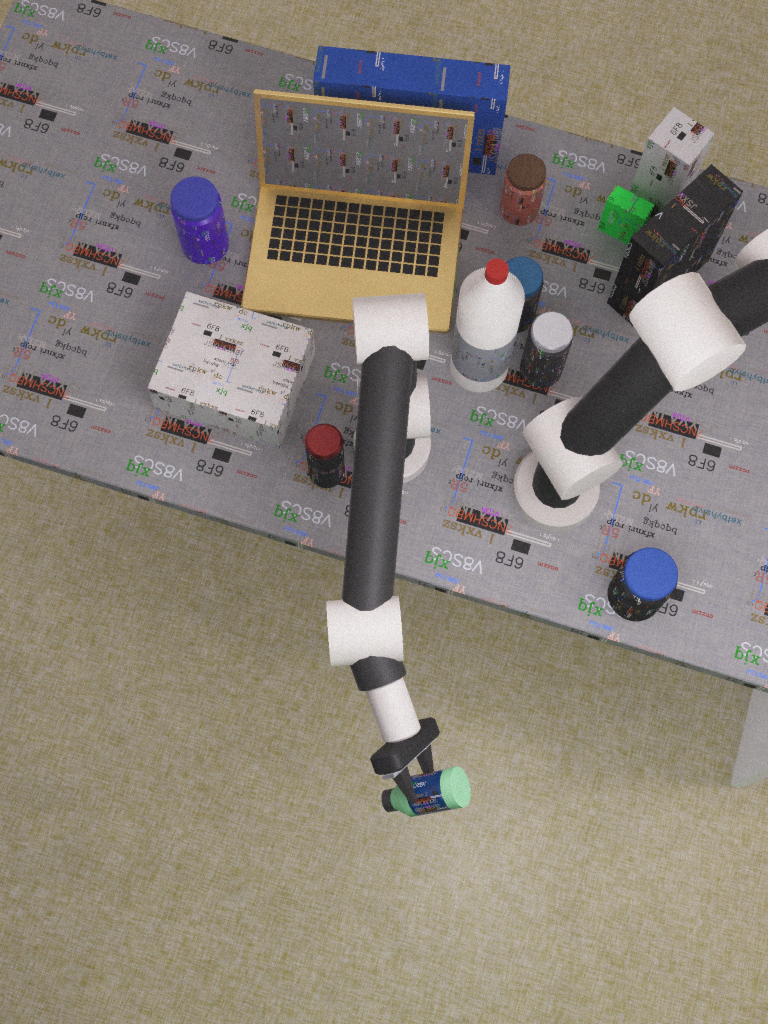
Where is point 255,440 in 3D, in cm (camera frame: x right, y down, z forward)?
(-19.0, -10.6, 201.3)

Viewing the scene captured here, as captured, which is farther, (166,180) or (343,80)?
(166,180)

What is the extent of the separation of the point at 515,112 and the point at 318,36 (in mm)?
491

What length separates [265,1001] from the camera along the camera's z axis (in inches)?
98.90

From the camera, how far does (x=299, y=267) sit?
2085 millimetres

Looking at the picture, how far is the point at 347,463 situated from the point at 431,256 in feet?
1.169

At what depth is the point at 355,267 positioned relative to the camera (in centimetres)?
208.5

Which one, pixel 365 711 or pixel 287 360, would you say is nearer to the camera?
pixel 287 360

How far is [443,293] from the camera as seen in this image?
6.806 ft

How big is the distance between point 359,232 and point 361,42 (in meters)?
1.214

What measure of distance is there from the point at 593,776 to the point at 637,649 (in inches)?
30.41

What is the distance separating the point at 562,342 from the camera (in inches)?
75.22

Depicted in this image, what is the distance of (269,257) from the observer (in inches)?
82.24

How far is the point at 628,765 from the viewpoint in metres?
2.645

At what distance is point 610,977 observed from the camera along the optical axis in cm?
252.9

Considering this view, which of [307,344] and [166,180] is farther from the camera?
[166,180]

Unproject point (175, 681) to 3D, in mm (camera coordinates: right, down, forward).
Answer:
(-412, 335, 2687)
